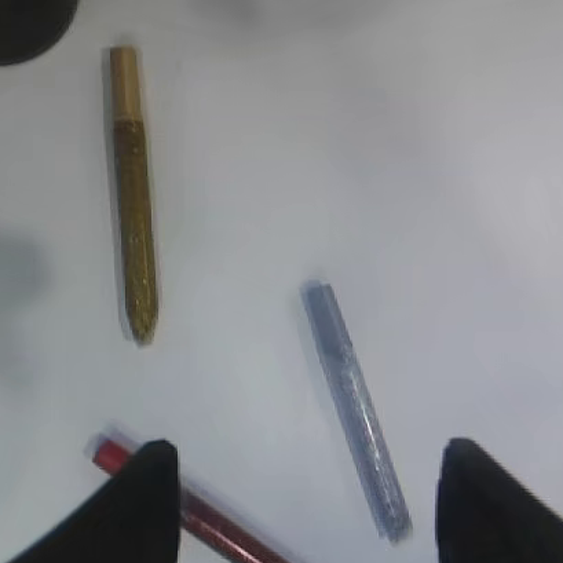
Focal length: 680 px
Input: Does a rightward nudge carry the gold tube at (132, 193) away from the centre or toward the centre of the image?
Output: toward the centre
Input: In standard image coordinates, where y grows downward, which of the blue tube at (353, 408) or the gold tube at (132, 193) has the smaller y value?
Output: the gold tube
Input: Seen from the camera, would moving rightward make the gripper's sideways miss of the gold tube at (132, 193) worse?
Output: yes
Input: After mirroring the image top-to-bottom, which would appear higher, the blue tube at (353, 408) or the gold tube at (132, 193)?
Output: the blue tube
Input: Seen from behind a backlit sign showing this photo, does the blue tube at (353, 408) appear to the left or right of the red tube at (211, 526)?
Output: left
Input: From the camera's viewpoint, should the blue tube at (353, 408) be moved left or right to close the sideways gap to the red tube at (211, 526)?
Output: left
